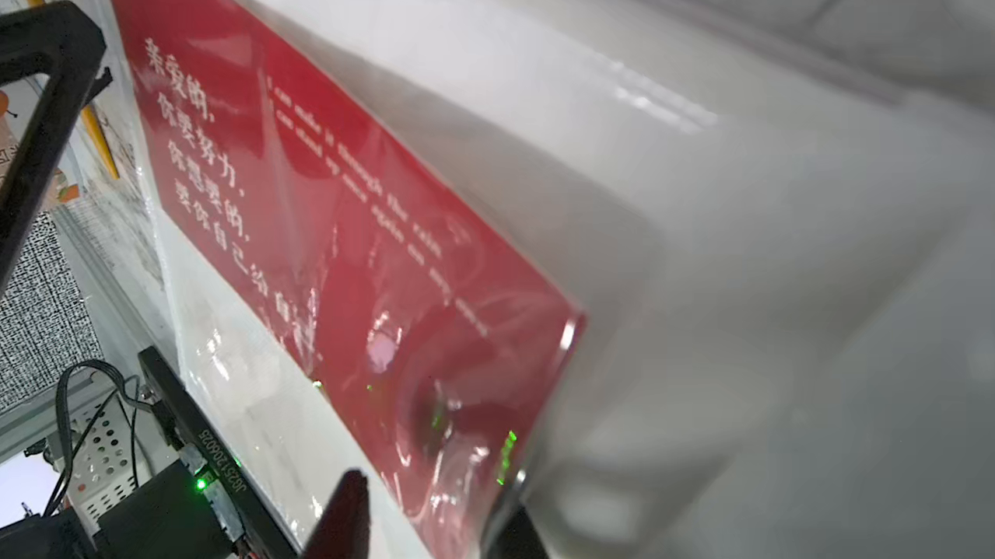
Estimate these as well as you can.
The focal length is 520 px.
Query: Across and up/down, how far is the red card at (415, 315) from where the TCP is pointing in cm? Round it.
Result: Left by 0 cm, then up by 3 cm
Query: Is the red card at (415, 315) beyond where the jaws end up after a 3 cm advance along their pointing direction? Write 1 for yes and 0 for no.
Result: 0
